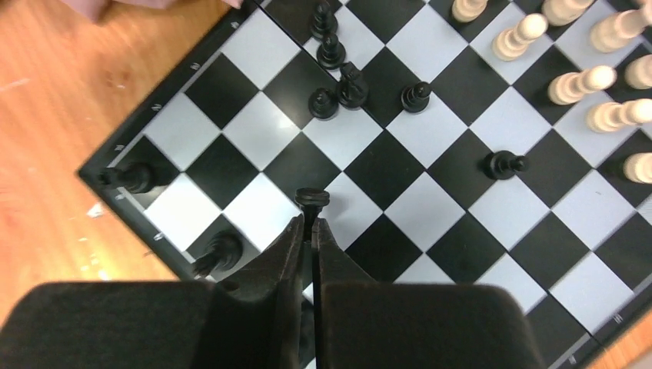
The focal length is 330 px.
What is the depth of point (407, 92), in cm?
17.1
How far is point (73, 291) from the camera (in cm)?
3.3
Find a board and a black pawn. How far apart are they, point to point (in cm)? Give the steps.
Board: at (542, 234), depth ≈ 17.8 cm
Black pawn: at (331, 51), depth ≈ 16.6 cm
Difference in the image plane ≈ 14.8 cm
Depth difference = 17.8 - 16.6 = 1.2 cm
Total distance = √(difference in the image plane² + depth difference²) = √(14.8² + 1.2²) = 14.8 cm
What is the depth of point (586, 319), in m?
0.179
